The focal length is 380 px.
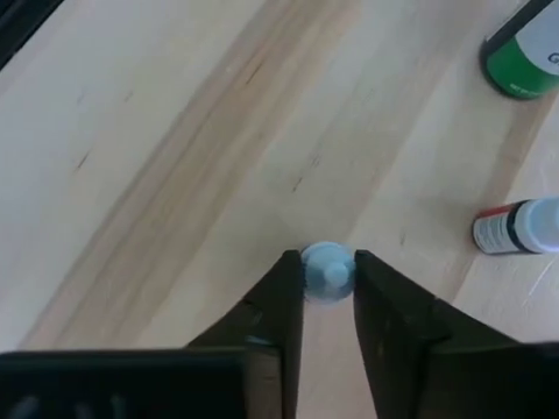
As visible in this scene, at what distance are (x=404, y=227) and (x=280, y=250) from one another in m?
0.048

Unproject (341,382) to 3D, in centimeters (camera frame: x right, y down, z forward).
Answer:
(2.2, 6.1, 13.3)

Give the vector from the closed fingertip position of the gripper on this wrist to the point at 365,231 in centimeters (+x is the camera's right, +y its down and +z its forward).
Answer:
(1.6, -1.1, 3.3)

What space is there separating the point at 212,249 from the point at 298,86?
0.235 feet

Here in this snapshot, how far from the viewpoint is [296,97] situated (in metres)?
0.149

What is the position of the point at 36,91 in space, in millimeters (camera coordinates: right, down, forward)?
(-90, -44, 144)

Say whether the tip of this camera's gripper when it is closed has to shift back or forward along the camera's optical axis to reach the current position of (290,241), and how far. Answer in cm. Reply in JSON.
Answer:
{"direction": "forward", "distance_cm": 3.1}

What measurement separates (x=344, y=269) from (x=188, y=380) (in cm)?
7.1

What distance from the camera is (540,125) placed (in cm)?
15.3

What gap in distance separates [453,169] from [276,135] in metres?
0.072

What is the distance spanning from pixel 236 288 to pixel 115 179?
59 millimetres

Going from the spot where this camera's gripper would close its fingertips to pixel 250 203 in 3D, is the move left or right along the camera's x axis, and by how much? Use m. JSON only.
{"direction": "left", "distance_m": 0.027}

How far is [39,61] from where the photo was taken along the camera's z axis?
0.480 ft

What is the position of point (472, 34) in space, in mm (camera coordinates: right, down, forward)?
(83, -75, 158)

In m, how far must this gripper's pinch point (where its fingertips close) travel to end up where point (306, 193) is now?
0.043

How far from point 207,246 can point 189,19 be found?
0.091m

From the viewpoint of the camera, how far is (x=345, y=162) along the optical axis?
14.6 centimetres

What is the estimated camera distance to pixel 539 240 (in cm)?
11.1

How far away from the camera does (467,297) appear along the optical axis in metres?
0.139

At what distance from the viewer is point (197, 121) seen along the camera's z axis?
0.477 feet

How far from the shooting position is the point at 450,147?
0.149 m

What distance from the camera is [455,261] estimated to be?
0.464 ft
